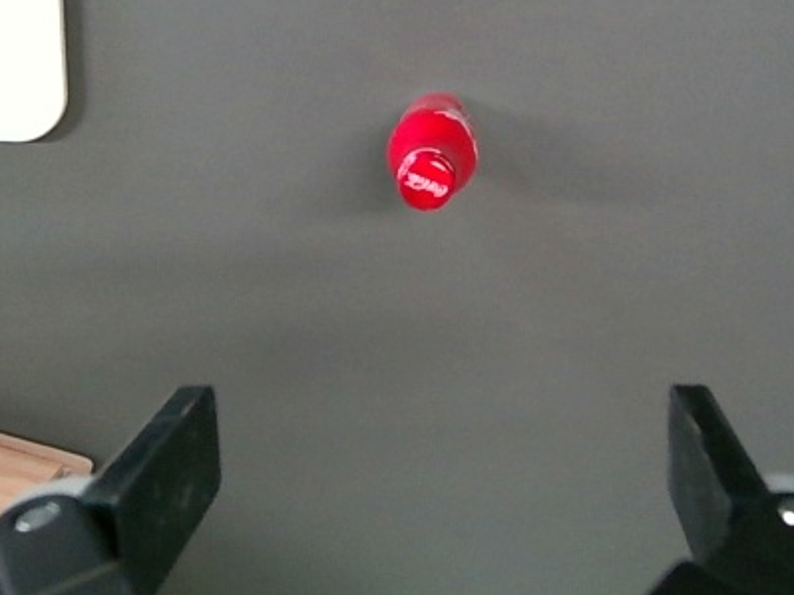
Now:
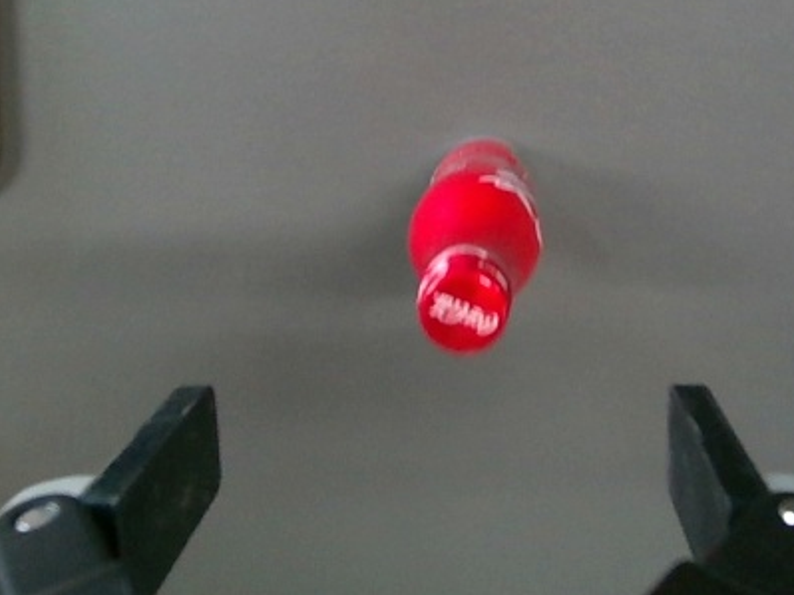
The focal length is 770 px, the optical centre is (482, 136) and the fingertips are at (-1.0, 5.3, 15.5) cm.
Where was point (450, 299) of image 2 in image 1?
[417, 177]
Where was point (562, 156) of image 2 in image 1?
[496, 105]
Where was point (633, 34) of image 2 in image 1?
[548, 16]
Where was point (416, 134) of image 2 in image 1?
[390, 87]
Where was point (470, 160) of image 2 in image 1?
[428, 103]
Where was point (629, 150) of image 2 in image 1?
[546, 100]
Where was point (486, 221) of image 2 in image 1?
[440, 138]
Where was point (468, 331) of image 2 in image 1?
[428, 194]
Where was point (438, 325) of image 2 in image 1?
[410, 189]
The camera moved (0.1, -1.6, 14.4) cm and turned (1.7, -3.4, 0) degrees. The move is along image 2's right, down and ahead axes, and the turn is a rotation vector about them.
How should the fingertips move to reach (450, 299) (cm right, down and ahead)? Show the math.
In image 1: (417, 177)
Lens distortion: small
With the camera's turn undone = (417, 177) rotated by (-1.7, 3.4, 0) degrees = (463, 200)
Parallax in y = 200 - 299 = -99 px
Pixels from centre = 200 - 136 = 64 px
Depth = (focal length · move down - pixels from centre · move ahead) / parallax = (770 · (-1.6) - 64 · 14.4) / (-99) = (-1232 - 921.6) / (-99) = -2153.6 / (-99) = 21.8 cm
Right of the camera = (x - centre x) · depth / focal length = (450 - 482) · 21.8 / 770 = -0.9 cm
Down from the camera = (y - centre y) · depth / focal length = (299 - 136) · 21.8 / 770 = 4.6 cm
Offset = (right, down, depth) - fingertips = (-0.9, 4.6, 21.8) - (-1.0, 5.3, 15.5) = (0.1, -0.7, 6.3) cm
Between the fingers? no
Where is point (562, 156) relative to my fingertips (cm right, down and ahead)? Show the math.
In image 1: (496, 105)
Lens distortion: small
With the camera's turn undone = (496, 105) rotated by (-1.7, 3.4, 0) degrees = (542, 128)
Parallax in y = 128 - 156 = -28 px
Pixels from centre = 128 - 136 = -8 px
Depth = (focal length · move down - pixels from centre · move ahead) / parallax = (770 · (-1.6) - (-8) · 14.4) / (-28) = (-1232 - (-115.2)) / (-28) = -1116.8 / (-28) = 39.9 cm
Right of the camera = (x - centre x) · depth / focal length = (562 - 482) · 39.9 / 770 = 4.1 cm
Down from the camera = (y - centre y) · depth / focal length = (156 - 136) · 39.9 / 770 = 1.0 cm
Offset = (right, down, depth) - fingertips = (4.1, 1.0, 39.9) - (-1.0, 5.3, 15.5) = (5.1, -4.3, 24.4) cm
Between the fingers? no
